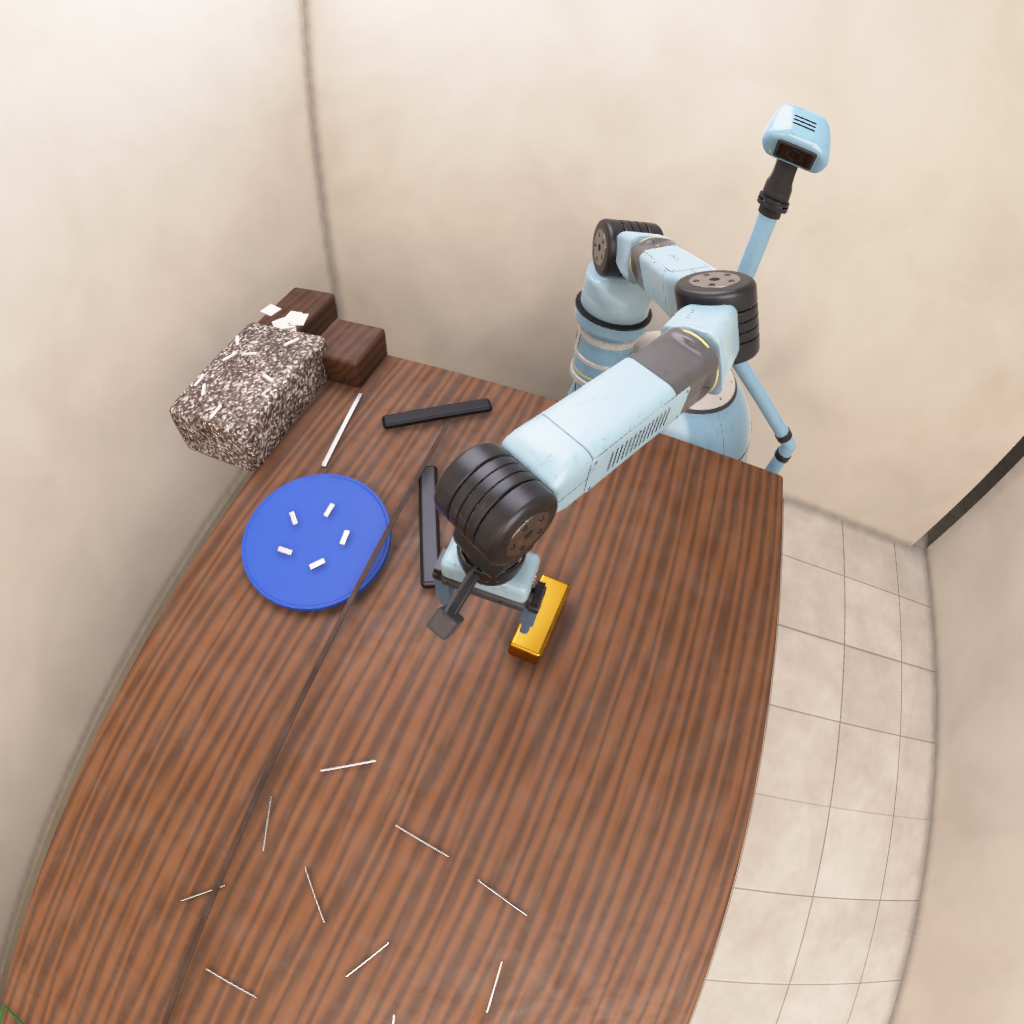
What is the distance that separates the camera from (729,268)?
4.402ft

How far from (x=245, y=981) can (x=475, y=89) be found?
1.942m

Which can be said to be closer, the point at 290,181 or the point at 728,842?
the point at 728,842

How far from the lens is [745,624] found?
82.6 cm

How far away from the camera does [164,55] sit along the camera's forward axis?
2.283 feet

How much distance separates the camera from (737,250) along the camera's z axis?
1287 mm

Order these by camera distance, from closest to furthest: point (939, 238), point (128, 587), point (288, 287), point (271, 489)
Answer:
point (271, 489) < point (939, 238) < point (128, 587) < point (288, 287)

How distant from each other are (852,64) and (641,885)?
5.578 ft

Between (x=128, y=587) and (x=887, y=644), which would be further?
(x=887, y=644)

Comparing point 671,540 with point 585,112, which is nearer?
point 671,540

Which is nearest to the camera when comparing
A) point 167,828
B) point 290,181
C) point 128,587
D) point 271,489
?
point 167,828

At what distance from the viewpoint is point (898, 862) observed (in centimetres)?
117.2

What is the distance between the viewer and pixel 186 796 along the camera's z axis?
0.597 m

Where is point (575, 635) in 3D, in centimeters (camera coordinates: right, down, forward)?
(9.8, 19.1, 79.9)

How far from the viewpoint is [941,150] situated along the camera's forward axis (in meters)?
0.793

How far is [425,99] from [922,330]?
1.622 meters

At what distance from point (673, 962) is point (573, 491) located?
26.17 inches

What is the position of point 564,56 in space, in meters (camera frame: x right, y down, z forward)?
(0.134, -1.159, 0.994)

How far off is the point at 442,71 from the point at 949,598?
2.578 metres

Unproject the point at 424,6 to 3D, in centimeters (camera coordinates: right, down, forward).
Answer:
(-23.3, -134.7, 94.1)

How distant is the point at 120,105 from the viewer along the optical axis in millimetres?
677

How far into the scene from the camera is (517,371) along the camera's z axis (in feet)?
6.407

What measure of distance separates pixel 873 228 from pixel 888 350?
0.417 metres
